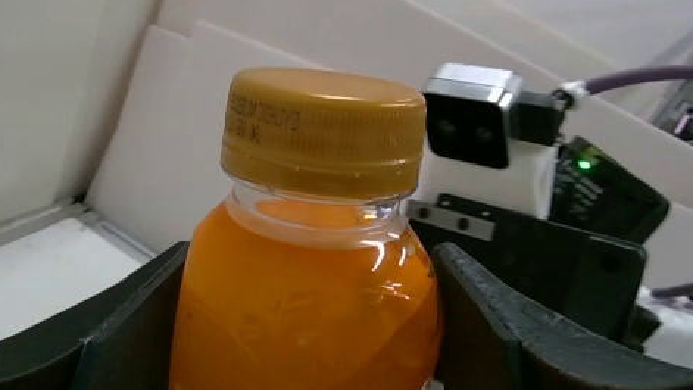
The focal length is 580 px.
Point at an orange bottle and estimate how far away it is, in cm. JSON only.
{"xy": [305, 315], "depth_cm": 10.5}
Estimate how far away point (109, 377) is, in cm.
9.0
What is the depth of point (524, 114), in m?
0.25
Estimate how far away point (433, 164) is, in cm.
27.8
